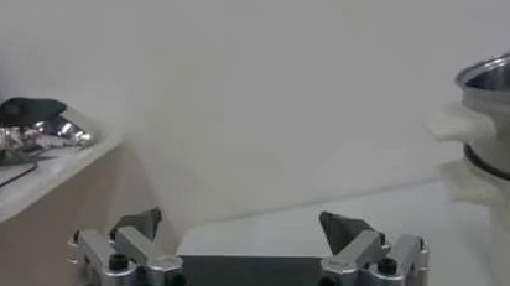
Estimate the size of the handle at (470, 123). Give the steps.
Actual span ~ 5.5 cm
Opposite edges: (429, 120), (494, 126)
Span in the image = sqrt((494 - 429)**2 + (126 - 120)**2) = 65 px
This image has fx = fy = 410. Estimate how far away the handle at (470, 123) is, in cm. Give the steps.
Distance = focal length * actual span / span in the image = 410 * 5.5 / 65 = 34.7 cm
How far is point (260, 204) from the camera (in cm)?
75.4
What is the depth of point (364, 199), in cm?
69.3
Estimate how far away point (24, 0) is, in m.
0.743
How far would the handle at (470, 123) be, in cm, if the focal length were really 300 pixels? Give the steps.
Distance = focal length * actual span / span in the image = 300 * 5.5 / 65 = 25.4 cm
